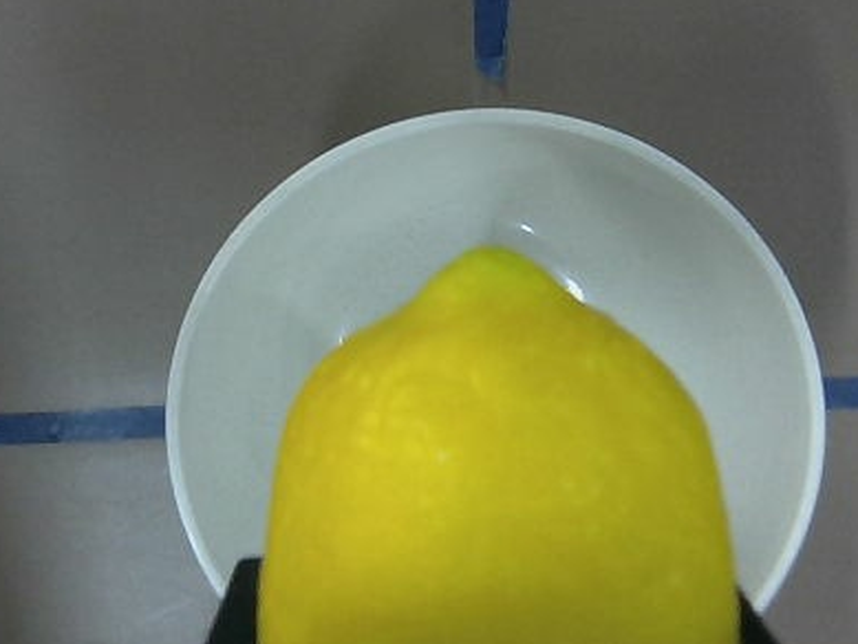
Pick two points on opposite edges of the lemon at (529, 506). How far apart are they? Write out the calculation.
True size ≈ 6.1 cm
Opposite edges: (272, 506), (722, 506)
Size in pixels = 722 − 272 = 450 px
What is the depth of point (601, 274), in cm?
28.5
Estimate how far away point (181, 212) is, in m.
0.30
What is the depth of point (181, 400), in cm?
23.9
